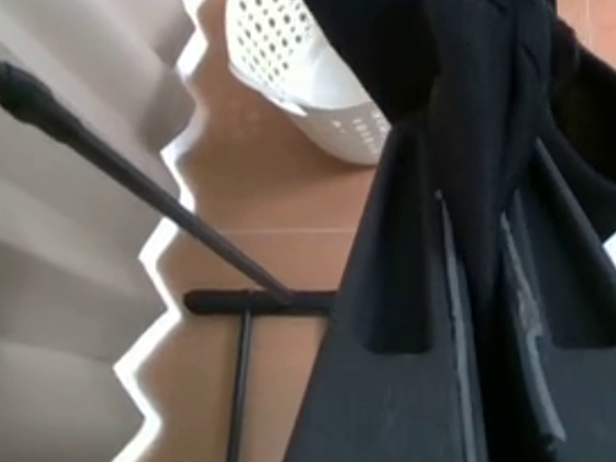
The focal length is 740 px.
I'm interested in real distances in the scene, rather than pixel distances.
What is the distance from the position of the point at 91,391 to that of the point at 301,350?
13.51 inches

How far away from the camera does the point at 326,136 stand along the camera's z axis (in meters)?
1.256

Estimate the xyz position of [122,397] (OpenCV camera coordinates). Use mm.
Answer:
(-299, 272, 1291)

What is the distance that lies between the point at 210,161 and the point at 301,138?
0.187 m

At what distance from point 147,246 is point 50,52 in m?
0.458

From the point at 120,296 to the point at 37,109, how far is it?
689 millimetres

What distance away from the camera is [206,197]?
57.93 inches

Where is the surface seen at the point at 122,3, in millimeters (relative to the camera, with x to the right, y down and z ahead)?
(-277, -347, 1128)

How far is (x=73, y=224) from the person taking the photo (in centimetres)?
110.5

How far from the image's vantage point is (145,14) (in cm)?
119.4

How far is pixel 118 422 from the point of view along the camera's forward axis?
1261 mm

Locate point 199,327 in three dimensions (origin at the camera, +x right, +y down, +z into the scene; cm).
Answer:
(-19.1, 17.2, 139.1)

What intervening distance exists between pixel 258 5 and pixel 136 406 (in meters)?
0.725

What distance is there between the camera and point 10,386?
1.006m

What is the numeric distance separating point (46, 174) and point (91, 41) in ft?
0.639

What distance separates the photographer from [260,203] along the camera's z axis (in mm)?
1434

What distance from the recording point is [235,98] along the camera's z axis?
152.3cm

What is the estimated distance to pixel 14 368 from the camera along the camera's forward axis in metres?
1.011
